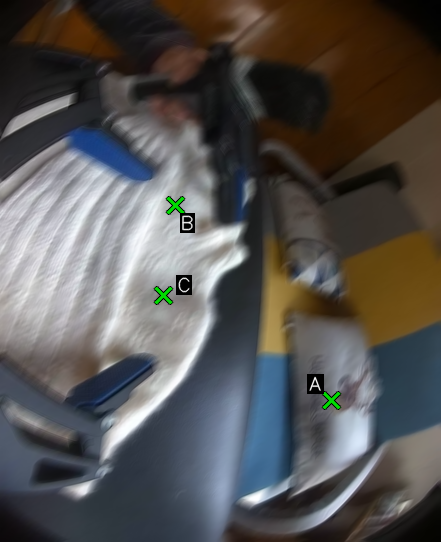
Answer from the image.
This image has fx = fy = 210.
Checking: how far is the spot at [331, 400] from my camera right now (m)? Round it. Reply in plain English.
The spot at [331, 400] sits about 0.38 m away.

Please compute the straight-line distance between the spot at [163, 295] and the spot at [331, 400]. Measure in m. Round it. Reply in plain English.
0.50 m

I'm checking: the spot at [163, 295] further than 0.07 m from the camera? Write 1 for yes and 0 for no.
1

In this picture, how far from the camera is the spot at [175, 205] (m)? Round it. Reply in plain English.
0.19 m, roughly.

